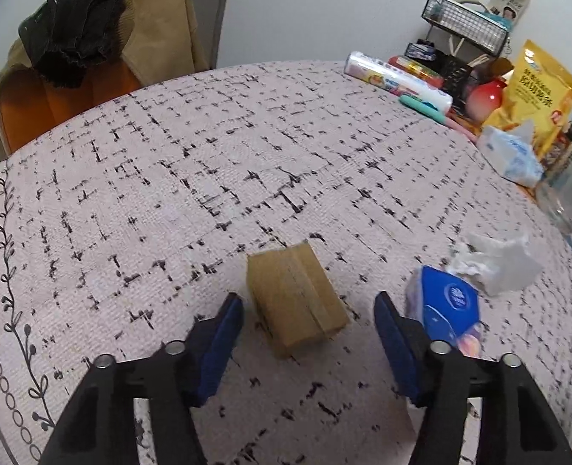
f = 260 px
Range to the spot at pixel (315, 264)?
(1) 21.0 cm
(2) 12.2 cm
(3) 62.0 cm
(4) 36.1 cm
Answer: 2
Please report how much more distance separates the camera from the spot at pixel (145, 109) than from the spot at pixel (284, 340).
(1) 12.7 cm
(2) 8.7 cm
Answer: 1
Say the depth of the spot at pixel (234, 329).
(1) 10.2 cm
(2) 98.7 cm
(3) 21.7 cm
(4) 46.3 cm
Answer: 1
